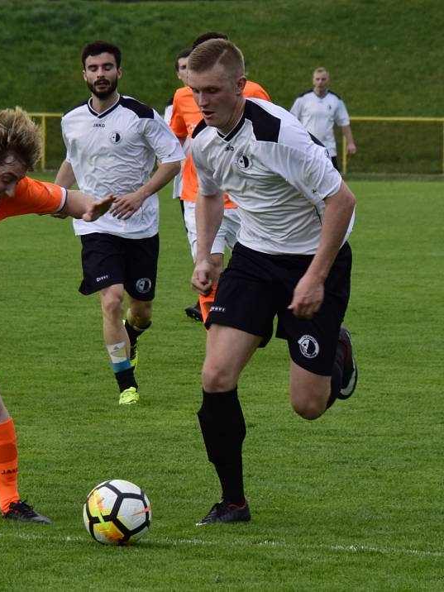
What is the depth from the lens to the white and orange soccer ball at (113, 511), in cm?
1031.2
